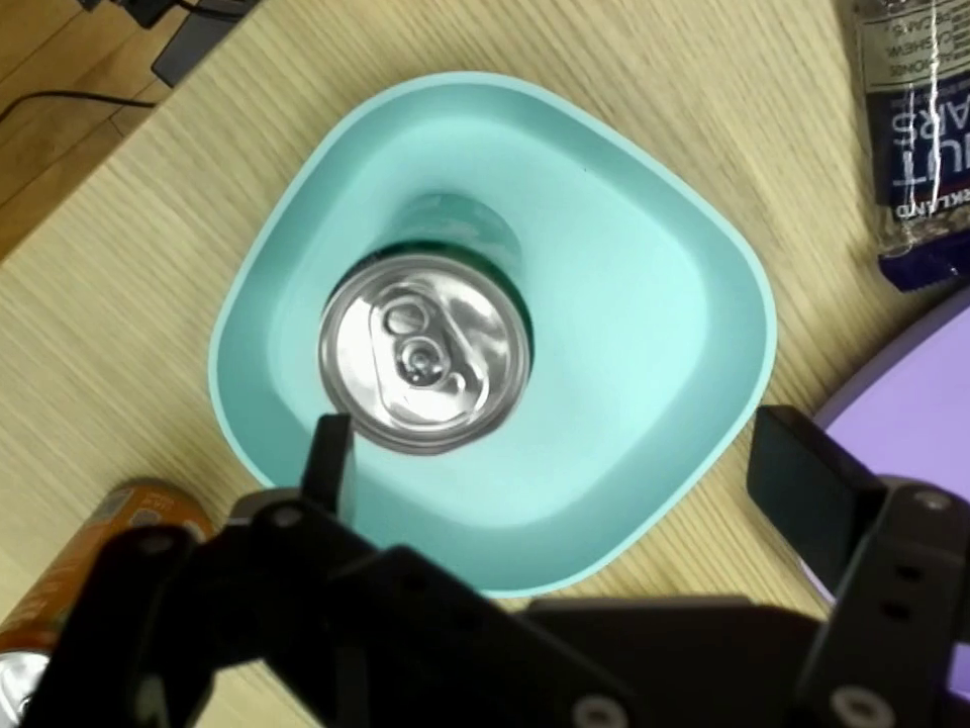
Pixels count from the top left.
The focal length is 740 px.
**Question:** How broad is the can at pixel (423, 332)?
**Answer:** 5.2 centimeters.

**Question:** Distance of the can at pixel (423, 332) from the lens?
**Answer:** 17.8 centimeters.

